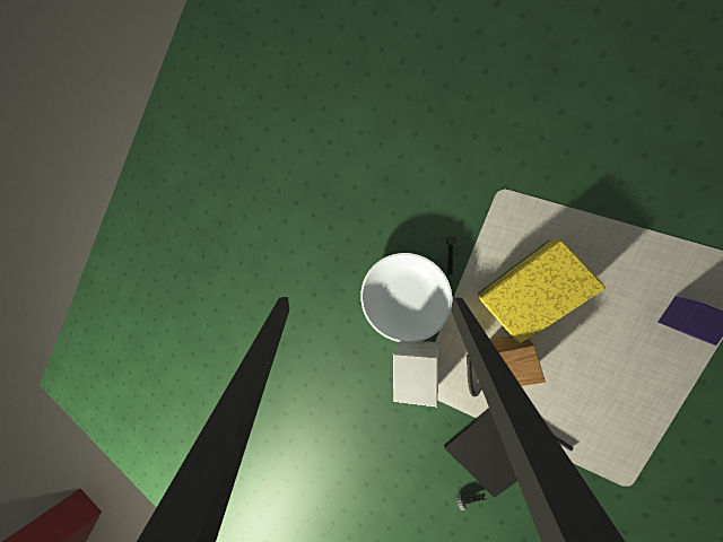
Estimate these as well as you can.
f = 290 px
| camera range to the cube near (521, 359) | 350 millimeters |
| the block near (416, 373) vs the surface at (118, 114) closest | The block near (416, 373) |
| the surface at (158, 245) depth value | 546 millimeters |
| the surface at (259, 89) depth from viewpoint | 459 millimeters |
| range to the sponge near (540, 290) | 346 millimeters |
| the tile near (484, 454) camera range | 412 millimeters |
